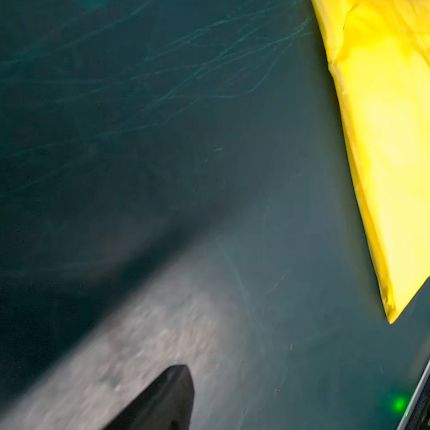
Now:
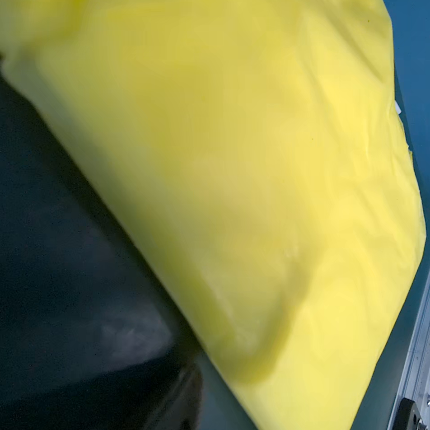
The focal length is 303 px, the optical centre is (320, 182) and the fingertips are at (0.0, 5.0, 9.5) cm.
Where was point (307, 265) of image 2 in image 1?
[404, 174]
